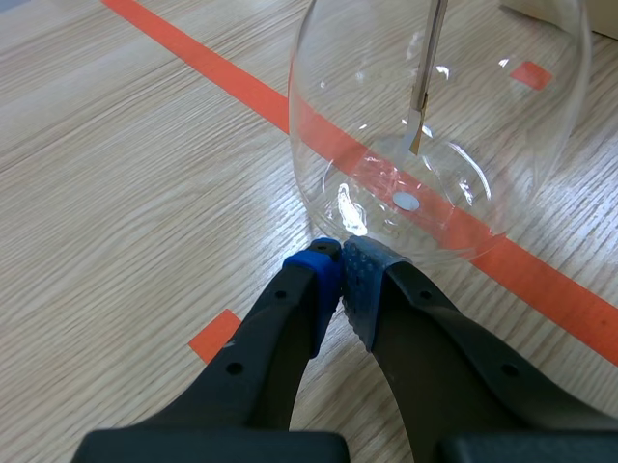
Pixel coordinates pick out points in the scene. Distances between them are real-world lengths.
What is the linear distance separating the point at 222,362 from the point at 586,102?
0.223m

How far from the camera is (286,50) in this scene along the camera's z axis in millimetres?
250

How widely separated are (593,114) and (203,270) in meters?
0.205

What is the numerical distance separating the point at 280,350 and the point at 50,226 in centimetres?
16.9

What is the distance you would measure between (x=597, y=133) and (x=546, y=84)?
42 mm

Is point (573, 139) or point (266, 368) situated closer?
point (266, 368)

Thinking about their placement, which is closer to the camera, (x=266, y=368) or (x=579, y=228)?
(x=266, y=368)

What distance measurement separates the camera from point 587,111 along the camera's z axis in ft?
0.626

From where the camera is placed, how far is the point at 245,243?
0.552 ft

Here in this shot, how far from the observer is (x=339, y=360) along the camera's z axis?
13.6 cm

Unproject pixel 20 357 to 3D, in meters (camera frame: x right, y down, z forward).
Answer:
(-0.116, 0.047, 0.150)

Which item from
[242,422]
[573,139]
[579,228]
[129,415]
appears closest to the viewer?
[242,422]

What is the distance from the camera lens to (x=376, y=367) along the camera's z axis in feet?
0.436

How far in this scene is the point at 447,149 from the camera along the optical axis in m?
0.184

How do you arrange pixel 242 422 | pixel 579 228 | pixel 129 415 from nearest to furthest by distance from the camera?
pixel 242 422, pixel 129 415, pixel 579 228

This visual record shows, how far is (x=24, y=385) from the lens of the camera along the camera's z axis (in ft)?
0.470

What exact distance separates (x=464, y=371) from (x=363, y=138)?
0.147 metres

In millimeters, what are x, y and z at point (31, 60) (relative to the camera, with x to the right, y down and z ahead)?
(-209, -134, 280)

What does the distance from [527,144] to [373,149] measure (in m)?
0.075

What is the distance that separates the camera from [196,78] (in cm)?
24.2

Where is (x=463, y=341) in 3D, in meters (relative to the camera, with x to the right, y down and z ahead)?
(0.029, 0.020, 0.072)

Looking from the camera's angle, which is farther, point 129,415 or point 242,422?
point 129,415

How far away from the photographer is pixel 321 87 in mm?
221
